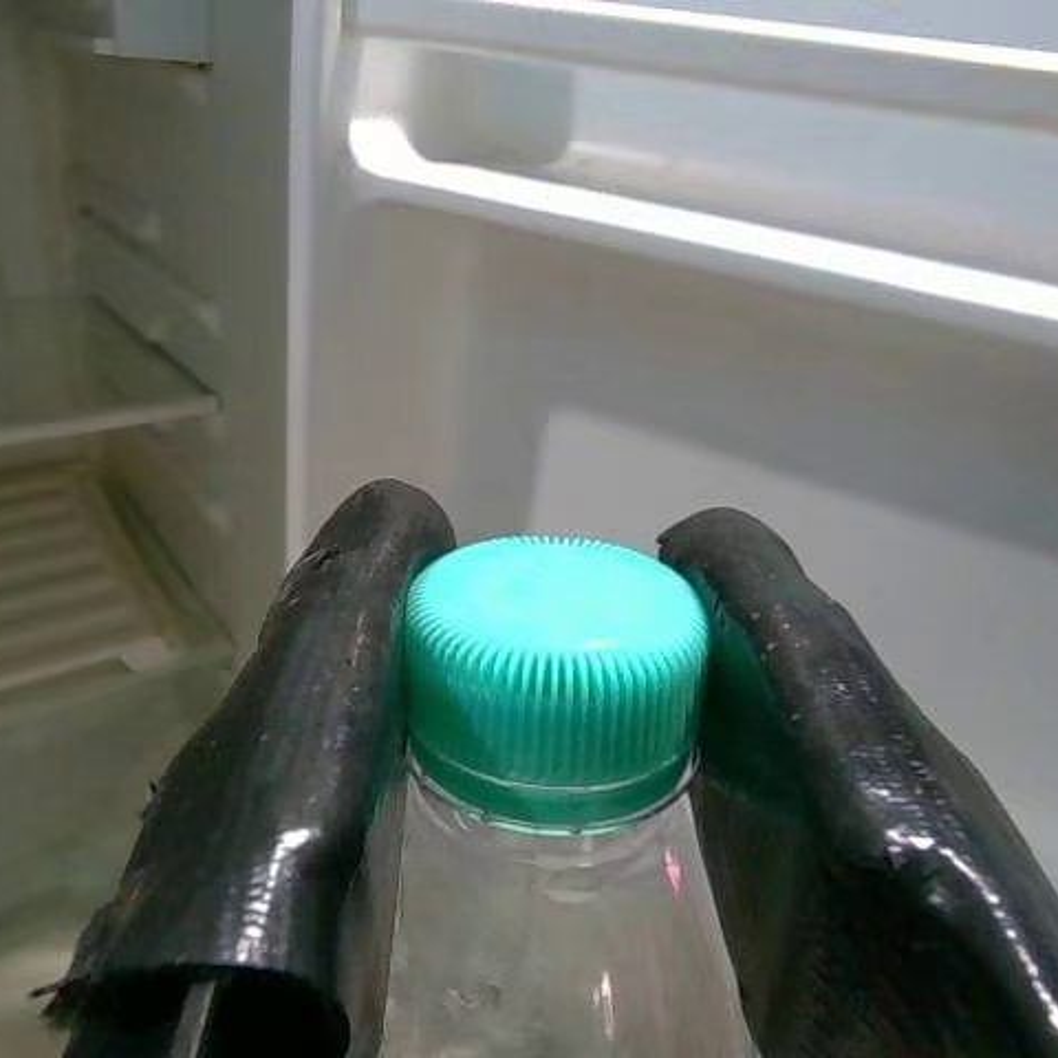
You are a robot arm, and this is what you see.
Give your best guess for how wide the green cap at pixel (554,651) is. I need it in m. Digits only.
0.026
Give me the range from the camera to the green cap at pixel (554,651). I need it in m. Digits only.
0.072
